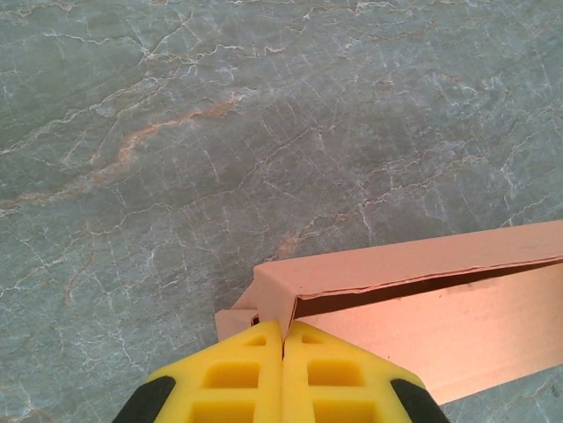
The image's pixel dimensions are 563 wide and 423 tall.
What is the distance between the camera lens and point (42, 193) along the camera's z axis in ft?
0.611

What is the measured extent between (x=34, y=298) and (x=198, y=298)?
0.083m

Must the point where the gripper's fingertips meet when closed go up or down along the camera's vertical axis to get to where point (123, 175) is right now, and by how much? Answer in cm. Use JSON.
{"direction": "up", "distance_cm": 5.6}

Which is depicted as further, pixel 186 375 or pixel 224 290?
pixel 224 290

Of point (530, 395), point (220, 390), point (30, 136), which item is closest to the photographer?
point (220, 390)

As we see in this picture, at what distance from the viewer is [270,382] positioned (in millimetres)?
63

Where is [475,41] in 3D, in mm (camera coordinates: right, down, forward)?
(182, -156, 315)

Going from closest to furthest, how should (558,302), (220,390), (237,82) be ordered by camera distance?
(220,390) → (558,302) → (237,82)

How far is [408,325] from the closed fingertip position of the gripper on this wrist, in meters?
0.048

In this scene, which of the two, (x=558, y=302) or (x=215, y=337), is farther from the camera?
(x=215, y=337)

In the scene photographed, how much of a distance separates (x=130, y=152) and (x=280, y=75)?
0.116 metres

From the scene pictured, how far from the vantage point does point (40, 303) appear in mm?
176

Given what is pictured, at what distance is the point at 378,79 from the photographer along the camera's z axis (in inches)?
10.71

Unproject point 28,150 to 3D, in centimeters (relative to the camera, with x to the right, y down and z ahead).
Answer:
(-13.7, -3.4, 18.8)

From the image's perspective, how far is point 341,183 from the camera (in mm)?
243

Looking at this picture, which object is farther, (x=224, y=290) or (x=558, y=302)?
(x=224, y=290)

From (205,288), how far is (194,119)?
0.106 metres

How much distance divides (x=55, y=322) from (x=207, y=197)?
103 mm

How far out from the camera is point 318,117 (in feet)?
0.813

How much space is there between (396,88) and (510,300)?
7.76 inches

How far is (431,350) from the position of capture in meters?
0.119

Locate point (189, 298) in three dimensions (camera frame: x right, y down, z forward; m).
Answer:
(-0.050, 0.049, 0.198)

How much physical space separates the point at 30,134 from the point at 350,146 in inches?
7.87

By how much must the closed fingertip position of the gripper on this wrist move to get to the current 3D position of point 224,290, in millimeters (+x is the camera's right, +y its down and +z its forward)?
(-32, 12, 112)

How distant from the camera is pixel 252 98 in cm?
23.5

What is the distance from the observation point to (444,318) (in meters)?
0.120

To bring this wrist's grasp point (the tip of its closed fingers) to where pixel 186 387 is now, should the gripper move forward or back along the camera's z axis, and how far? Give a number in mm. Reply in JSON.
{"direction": "back", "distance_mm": 32}
